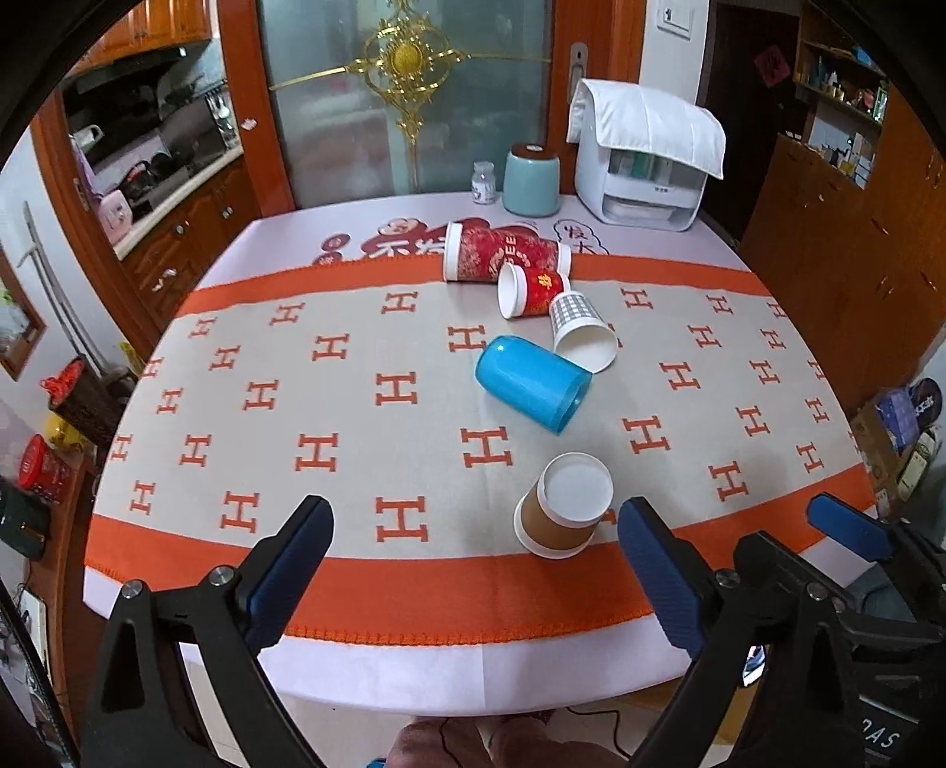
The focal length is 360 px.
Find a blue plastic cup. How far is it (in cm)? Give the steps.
Position in the image: (537, 382)
Opposite edges: (513, 407), (548, 351)
Size in pixels = √((548 − 513)² + (407 − 351)²) = 66 px
Actual size ≈ 6.6 cm
Depth = focal length × actual size ÷ size in pixels = 360 × 6.6 ÷ 66 = 36.0 cm
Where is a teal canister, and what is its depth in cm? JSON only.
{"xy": [530, 182], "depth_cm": 59.9}
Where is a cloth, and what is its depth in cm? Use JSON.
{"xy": [635, 118], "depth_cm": 45.0}
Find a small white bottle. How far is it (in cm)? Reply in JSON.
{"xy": [484, 177], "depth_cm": 65.2}
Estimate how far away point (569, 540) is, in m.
0.27
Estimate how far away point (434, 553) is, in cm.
30.1
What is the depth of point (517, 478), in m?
0.34
